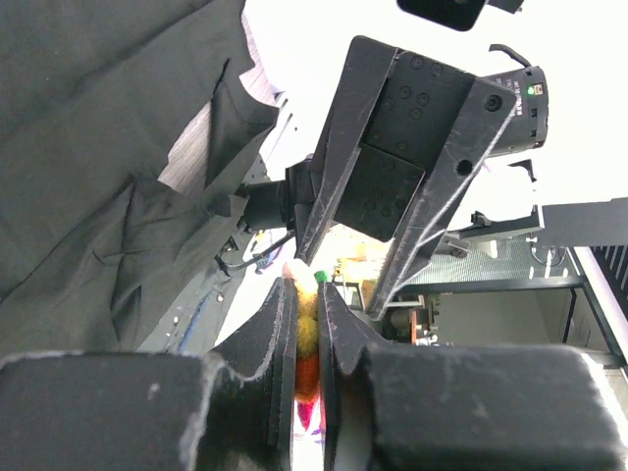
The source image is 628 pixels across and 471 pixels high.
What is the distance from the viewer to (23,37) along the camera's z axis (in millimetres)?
252

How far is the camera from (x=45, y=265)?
0.825 ft

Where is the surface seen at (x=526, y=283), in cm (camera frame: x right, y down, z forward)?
(252.7, 54.3, 456.9)

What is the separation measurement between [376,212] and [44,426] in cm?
20.5

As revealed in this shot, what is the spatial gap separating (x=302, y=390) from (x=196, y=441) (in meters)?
0.091

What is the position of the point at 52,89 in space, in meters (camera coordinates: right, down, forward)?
(-0.185, -0.104, 0.269)

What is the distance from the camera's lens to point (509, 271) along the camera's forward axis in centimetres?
464.7

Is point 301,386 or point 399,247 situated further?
point 399,247

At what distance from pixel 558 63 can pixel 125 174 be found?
647 millimetres

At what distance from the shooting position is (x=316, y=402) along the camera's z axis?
130 mm

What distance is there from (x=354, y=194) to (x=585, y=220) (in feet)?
2.920

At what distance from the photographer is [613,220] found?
0.869 metres

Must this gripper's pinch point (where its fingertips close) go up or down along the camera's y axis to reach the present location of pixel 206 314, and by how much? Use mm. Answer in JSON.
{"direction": "down", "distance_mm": 66}

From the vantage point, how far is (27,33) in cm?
25.5

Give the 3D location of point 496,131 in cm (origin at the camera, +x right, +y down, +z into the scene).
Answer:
(8.4, -4.9, 17.7)

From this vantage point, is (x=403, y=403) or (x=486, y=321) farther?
(x=486, y=321)

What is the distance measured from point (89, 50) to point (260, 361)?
33.4cm

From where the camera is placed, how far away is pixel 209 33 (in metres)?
0.474

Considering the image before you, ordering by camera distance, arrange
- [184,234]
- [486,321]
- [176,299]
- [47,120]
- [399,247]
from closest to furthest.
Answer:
[399,247]
[47,120]
[184,234]
[176,299]
[486,321]

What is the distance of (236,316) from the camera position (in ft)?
1.604

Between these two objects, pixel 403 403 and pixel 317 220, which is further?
pixel 317 220

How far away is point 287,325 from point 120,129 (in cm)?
29.4

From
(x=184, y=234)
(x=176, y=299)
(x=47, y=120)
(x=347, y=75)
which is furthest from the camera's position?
(x=176, y=299)

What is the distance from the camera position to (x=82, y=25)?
11.75 inches

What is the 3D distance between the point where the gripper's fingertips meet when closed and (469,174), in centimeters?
9.4

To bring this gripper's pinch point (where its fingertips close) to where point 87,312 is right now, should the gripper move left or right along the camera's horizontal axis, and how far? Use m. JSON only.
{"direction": "left", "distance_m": 0.162}

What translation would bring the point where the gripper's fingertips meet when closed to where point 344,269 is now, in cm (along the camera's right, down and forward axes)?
(7.7, 5.9, 79.5)
